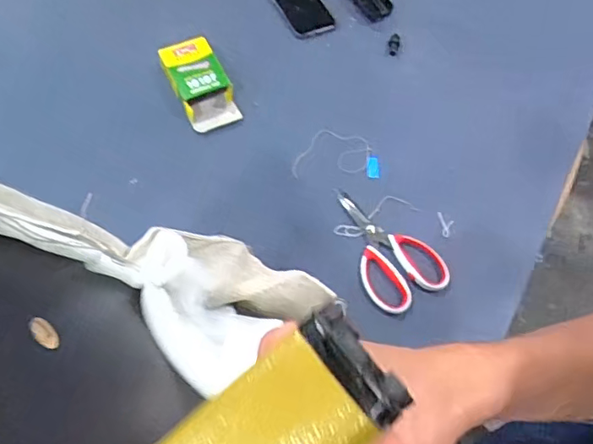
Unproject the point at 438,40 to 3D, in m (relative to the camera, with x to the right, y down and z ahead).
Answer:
(0.265, -0.338, 1.030)

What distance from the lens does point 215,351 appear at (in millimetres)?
539

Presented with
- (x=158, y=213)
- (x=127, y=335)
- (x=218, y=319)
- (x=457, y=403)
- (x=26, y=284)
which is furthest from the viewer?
(x=158, y=213)

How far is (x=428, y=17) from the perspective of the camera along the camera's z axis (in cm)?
101.9

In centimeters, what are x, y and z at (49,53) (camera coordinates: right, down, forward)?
(-39.6, -27.0, 88.6)

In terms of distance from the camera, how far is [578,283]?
1553mm

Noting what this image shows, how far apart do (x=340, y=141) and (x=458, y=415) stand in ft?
1.988

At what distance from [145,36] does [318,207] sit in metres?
0.462

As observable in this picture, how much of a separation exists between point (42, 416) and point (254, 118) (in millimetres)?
526

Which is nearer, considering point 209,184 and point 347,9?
point 209,184

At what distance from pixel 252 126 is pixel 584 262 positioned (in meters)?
1.204

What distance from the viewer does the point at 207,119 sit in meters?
0.841

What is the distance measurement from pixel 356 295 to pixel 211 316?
0.218m

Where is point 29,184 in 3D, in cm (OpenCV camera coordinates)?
(-39.4, -5.6, 81.7)

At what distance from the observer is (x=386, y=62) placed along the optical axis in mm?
941

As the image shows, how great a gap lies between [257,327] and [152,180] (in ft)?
1.052

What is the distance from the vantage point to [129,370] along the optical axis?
480mm

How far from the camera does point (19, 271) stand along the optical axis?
42.1 centimetres

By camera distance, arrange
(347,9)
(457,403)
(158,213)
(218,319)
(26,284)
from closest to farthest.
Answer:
(457,403) < (26,284) < (218,319) < (158,213) < (347,9)

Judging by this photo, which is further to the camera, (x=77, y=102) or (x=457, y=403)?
(x=77, y=102)

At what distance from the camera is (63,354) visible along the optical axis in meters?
0.452

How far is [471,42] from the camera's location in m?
1.100

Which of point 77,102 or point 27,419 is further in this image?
point 77,102
